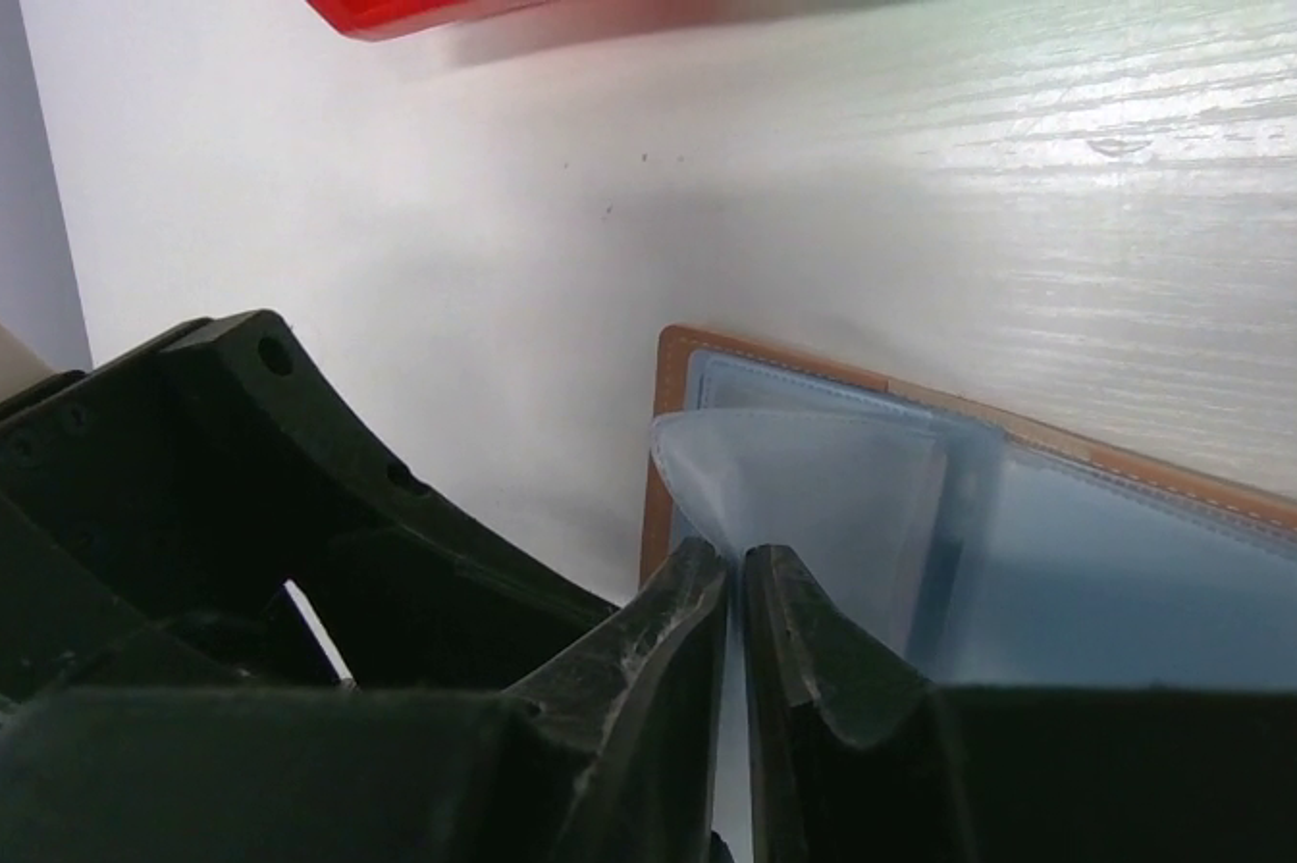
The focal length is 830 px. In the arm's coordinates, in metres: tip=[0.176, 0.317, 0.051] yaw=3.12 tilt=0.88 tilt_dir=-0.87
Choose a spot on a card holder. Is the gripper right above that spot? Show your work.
Card holder: pixel (1033, 557)
Where the gripper would land: (733, 560)
Offset right in the image ≈ 0.040 m
Offset up in the image ≈ -0.001 m
Image right, in the arm's axes = (cos(yaw), sin(yaw)) = (cos(3.12), sin(3.12)) = (-1.000, 0.022)
Image up, in the arm's axes = (-sin(yaw), cos(yaw)) = (-0.022, -1.000)
Move = offset right * image right + offset up * image up = 0.040 * (-1.000, 0.022) + (-0.001) * (-0.022, -1.000) = (-0.040, 0.002) m
Target = tip + move = (0.176, 0.317) + (-0.040, 0.002) = (0.136, 0.319) m
Length of the move = sqrt((-0.040)^2 + 0.002^2) = 0.040 m
Lined up (within 0.02 m)? 0.040 >= 0.02, so no
